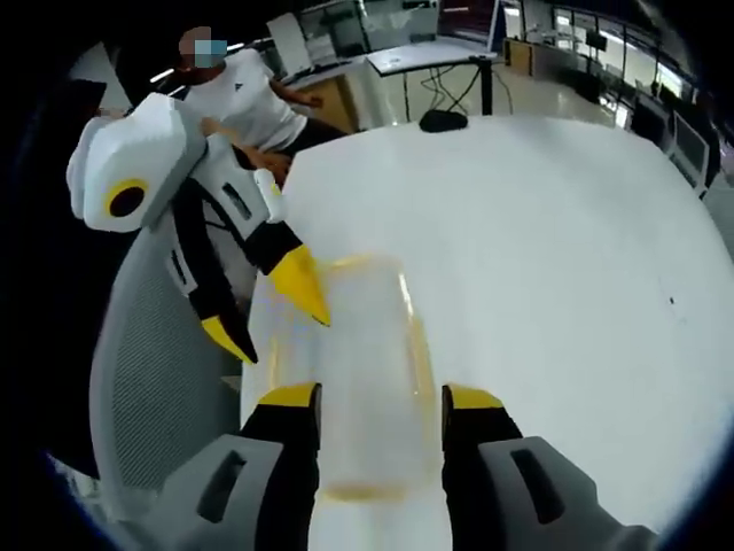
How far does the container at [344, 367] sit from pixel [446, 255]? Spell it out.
Sixteen centimetres
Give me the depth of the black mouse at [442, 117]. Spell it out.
Thirty-nine centimetres
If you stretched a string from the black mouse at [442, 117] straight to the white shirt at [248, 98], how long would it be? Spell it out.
Seventy-four centimetres
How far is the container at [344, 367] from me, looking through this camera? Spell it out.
Twenty-three centimetres
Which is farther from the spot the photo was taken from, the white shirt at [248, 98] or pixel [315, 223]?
The white shirt at [248, 98]
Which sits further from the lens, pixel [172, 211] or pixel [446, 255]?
Pixel [446, 255]
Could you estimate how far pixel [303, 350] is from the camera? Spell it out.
Twenty-four centimetres
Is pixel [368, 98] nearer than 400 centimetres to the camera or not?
Yes
